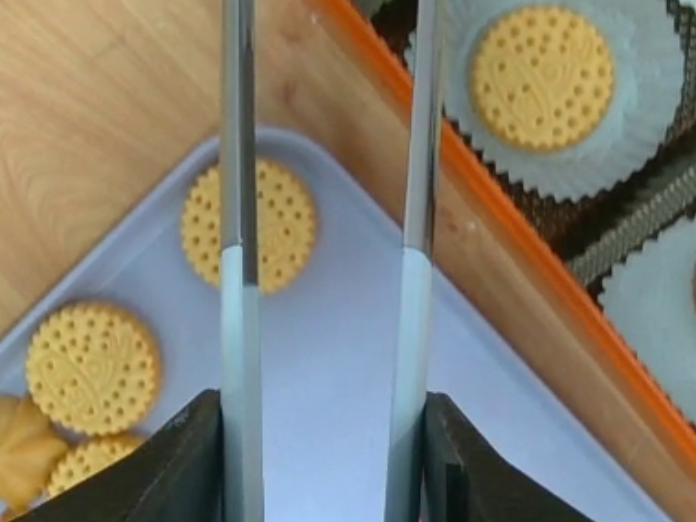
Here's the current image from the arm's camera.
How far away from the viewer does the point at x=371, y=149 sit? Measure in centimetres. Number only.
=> 28.5
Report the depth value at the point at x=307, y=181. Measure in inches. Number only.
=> 11.0
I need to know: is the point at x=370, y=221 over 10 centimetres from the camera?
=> Yes.
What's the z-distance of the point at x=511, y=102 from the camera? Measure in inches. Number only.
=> 10.4
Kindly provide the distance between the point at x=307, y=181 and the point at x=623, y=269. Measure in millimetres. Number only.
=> 113
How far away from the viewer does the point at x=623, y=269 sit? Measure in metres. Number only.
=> 0.268
